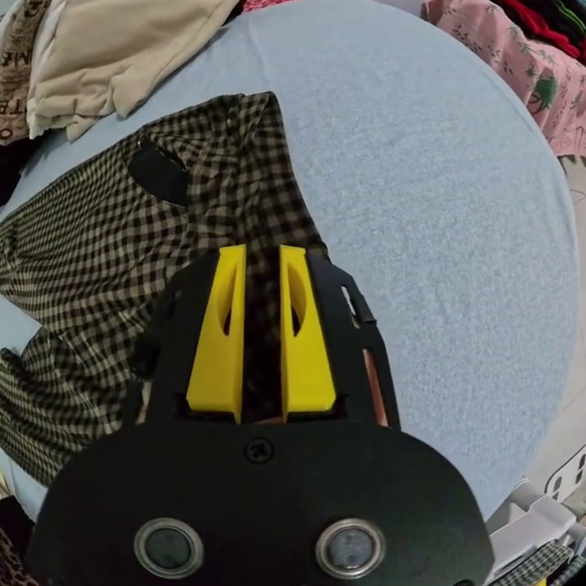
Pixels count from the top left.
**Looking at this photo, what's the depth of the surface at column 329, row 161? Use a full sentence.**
In this image, the depth of the surface at column 329, row 161 is roughly 25.2 centimeters.

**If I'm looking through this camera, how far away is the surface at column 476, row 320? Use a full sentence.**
The distance from the camera to the surface at column 476, row 320 is 19.6 centimeters.

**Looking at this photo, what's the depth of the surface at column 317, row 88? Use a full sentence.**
From the viewpoint of this photo, the surface at column 317, row 88 is 28.0 centimeters away.

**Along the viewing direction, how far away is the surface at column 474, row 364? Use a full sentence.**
Relative to the camera, the surface at column 474, row 364 sits at a depth of 18.9 centimeters.

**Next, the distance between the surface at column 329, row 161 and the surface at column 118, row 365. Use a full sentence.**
The Euclidean distance from the surface at column 329, row 161 to the surface at column 118, row 365 measures 32.5 centimeters.

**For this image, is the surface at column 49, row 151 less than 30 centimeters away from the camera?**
no

